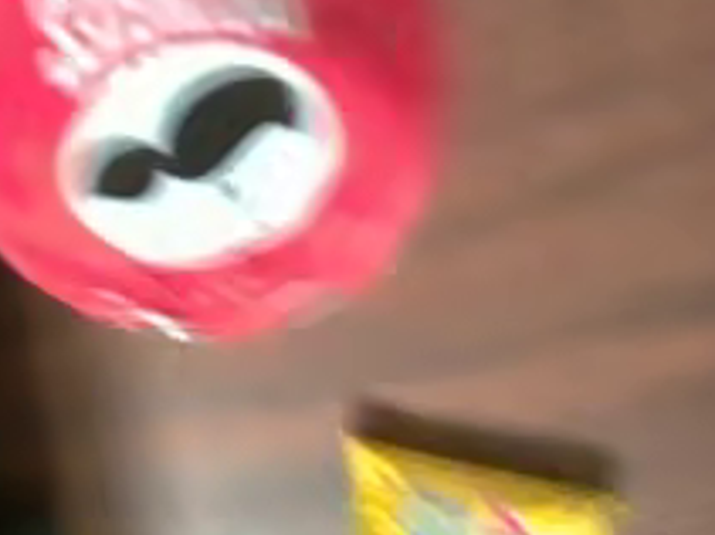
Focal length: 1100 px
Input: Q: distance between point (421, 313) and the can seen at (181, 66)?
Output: 11.4 centimeters.
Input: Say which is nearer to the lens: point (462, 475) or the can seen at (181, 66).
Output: The can seen at (181, 66).
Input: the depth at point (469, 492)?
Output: 24.4 centimeters.
